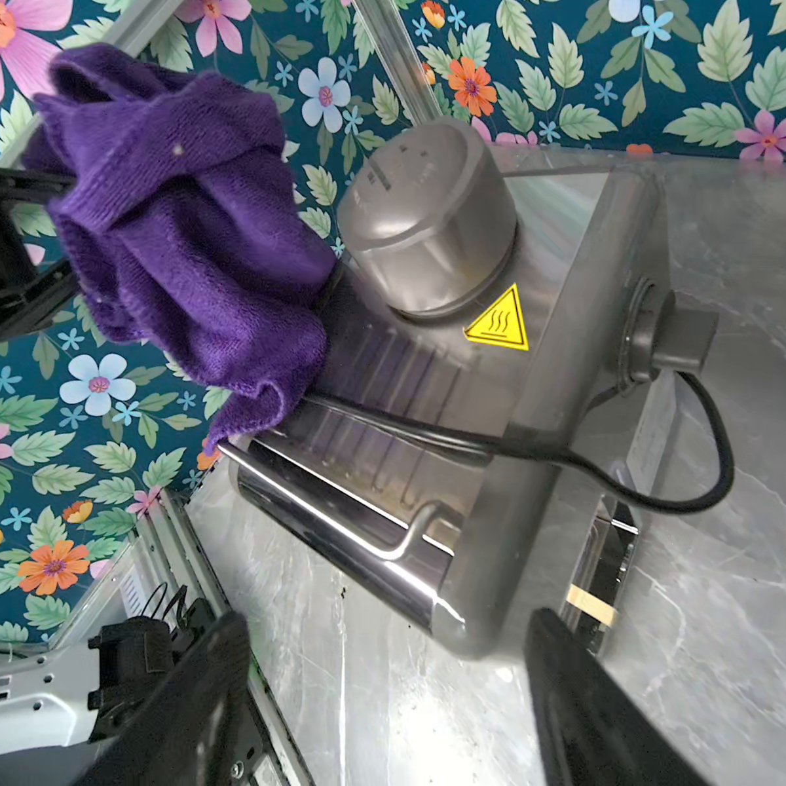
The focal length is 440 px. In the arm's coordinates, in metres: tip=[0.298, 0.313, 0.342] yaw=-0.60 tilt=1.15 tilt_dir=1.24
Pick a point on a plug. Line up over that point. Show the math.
Plug: at (670, 340)
Going straight down, the gripper lands at: (501, 669)
Error right in the image: about 0.087 m
Error up in the image: about 0.110 m
Image right, in the arm's axes = (cos(yaw), sin(yaw)) = (cos(-0.60), sin(-0.60)) = (0.825, -0.565)
Image up, in the arm's axes = (-sin(yaw), cos(yaw)) = (0.565, 0.825)
Move = error right * image right + error up * image up = 0.087 * (0.825, -0.565) + 0.110 * (0.565, 0.825) = (0.134, 0.042) m
Target = tip + move = (0.298, 0.313) + (0.134, 0.042) = (0.432, 0.355) m
Distance to move = sqrt(0.134^2 + 0.042^2) = 0.140 m
Lined up to begin with (within 0.02 m)? 0.140 >= 0.02, so no
